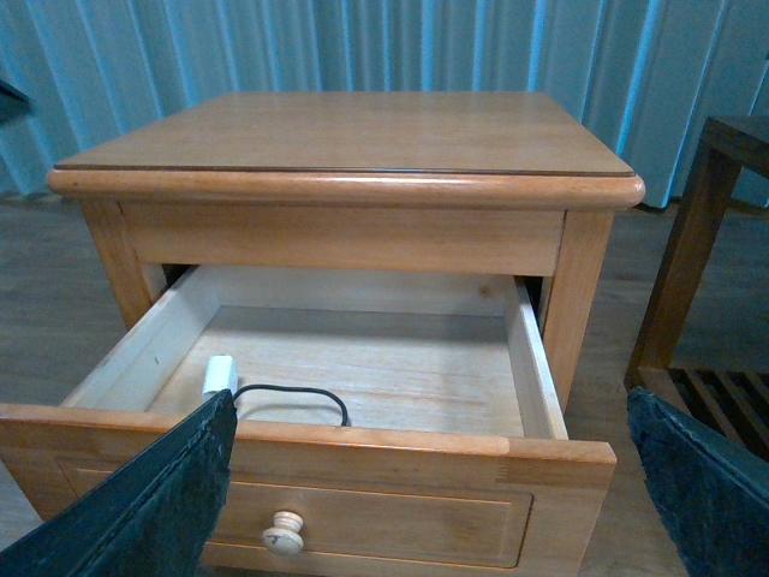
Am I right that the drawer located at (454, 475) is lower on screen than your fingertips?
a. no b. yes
b.
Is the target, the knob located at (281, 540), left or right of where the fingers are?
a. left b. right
a.
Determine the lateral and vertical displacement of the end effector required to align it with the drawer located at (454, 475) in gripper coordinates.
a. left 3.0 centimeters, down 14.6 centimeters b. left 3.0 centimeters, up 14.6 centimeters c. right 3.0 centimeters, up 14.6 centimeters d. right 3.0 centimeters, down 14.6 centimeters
d.
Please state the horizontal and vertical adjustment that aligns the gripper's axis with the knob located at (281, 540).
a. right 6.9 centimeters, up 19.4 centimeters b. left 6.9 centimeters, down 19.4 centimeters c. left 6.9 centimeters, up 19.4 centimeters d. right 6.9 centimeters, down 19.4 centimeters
b.
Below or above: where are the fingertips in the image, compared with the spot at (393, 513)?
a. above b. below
a.
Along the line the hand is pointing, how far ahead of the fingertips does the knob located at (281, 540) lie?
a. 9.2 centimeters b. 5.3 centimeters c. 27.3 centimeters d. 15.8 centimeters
a.
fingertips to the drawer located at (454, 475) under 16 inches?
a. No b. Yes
b.
